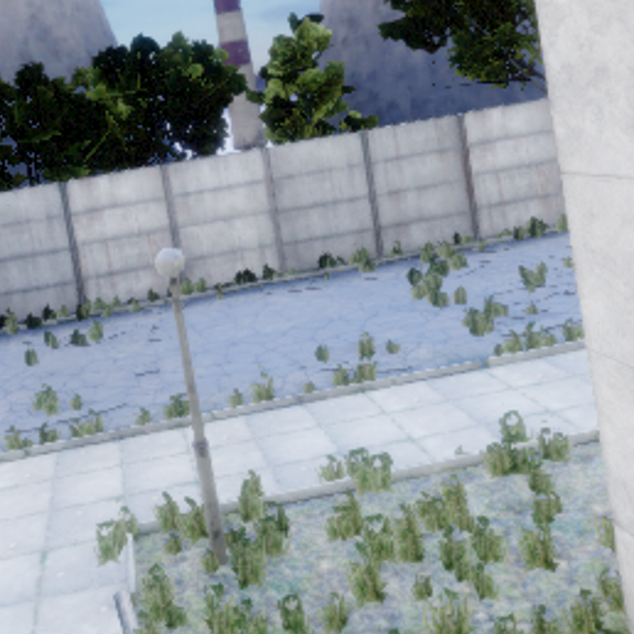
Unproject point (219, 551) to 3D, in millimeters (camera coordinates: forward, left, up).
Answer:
(9130, 1145, -2446)

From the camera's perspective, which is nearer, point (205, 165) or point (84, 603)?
point (84, 603)

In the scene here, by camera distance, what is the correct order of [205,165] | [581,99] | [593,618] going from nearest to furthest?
[581,99]
[593,618]
[205,165]

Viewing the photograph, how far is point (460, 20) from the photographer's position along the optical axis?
96.1ft

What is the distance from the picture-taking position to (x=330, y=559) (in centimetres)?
915

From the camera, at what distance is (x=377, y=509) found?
10.0 m

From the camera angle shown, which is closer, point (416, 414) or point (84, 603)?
point (84, 603)

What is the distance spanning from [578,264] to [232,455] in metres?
6.73

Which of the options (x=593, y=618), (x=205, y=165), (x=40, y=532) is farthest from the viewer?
(x=205, y=165)

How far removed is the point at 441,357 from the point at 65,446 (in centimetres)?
666

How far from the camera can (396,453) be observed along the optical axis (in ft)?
37.5

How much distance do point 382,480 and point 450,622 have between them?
8.30 feet

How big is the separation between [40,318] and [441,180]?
1218 cm

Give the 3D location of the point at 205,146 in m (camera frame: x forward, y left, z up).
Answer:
(26.07, 3.84, 5.85)

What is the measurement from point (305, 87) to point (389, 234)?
6681 millimetres

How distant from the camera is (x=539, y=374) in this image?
44.8ft

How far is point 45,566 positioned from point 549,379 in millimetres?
7968

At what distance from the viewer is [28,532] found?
10.2 metres

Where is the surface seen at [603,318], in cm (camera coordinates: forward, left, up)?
(625, -196, 7)

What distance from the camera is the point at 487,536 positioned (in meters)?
8.83

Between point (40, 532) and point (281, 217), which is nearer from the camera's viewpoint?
point (40, 532)

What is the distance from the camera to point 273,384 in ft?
47.5

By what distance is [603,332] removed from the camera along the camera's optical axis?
631cm
